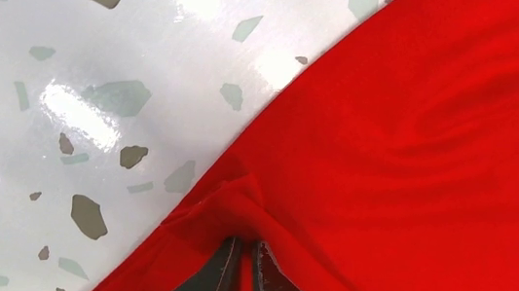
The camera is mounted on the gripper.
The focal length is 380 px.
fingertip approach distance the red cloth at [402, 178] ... 3.6cm
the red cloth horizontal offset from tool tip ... right by 7.0cm
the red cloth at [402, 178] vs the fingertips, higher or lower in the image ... higher
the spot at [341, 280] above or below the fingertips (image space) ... below
